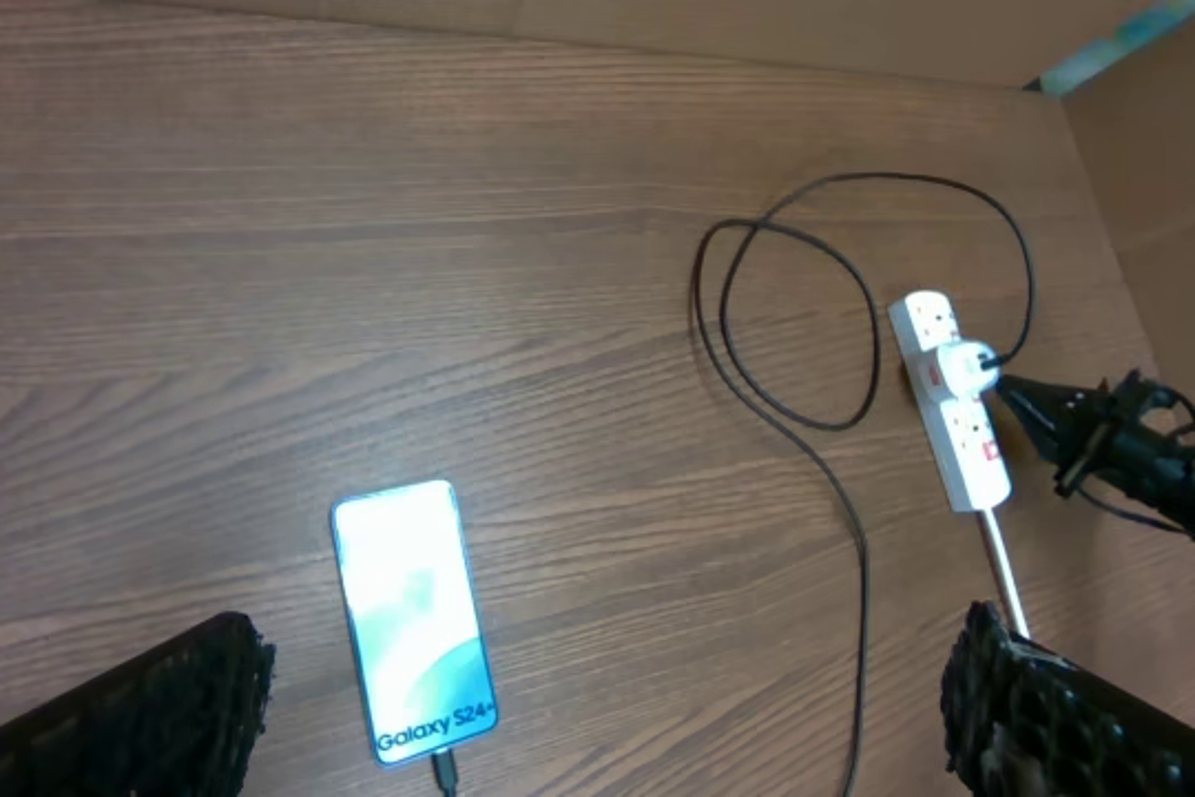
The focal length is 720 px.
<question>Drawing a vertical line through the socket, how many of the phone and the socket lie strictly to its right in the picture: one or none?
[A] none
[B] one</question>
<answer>[A]</answer>
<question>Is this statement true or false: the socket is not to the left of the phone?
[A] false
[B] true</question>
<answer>[B]</answer>
